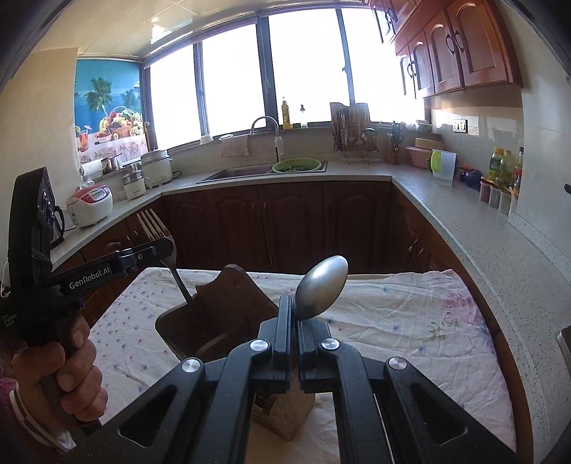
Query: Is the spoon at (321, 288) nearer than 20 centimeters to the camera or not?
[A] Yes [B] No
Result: [A] Yes
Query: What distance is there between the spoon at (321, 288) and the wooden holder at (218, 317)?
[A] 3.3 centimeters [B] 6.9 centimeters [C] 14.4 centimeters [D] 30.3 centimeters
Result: [C] 14.4 centimeters
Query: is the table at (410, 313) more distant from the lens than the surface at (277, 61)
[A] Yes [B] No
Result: [B] No
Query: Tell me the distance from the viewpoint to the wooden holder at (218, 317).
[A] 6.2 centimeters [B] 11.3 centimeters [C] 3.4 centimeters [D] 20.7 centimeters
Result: [D] 20.7 centimeters
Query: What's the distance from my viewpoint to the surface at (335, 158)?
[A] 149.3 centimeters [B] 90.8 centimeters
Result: [A] 149.3 centimeters
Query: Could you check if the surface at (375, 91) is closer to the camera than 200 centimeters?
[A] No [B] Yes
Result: [B] Yes
